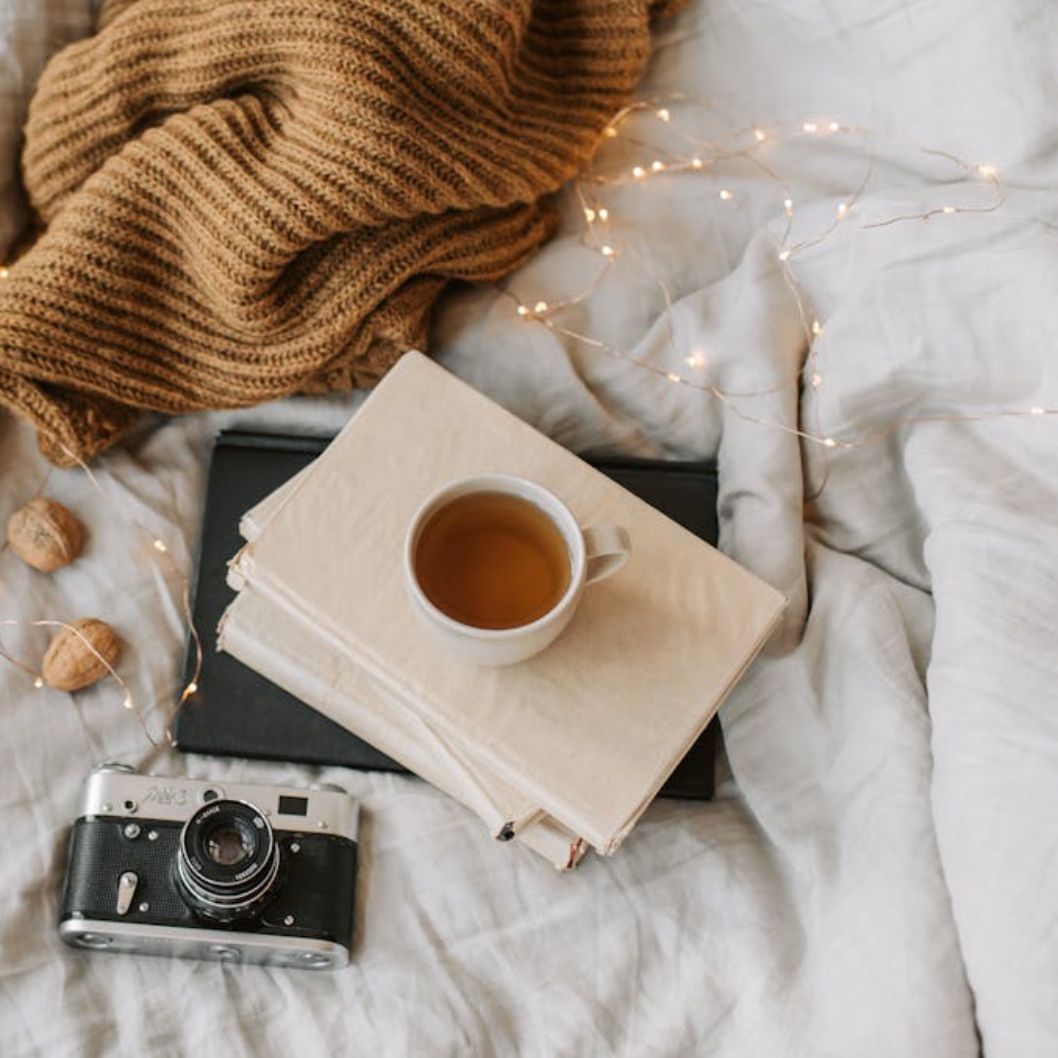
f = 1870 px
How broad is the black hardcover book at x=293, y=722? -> 16.5cm
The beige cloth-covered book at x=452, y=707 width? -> 16.1cm
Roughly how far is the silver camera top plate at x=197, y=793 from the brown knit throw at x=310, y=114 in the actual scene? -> 33.3cm
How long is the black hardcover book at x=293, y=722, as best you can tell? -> 25.8cm
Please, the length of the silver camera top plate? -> 12.5cm
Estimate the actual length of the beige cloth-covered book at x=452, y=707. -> 22.5cm
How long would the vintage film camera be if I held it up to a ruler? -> 13.0cm
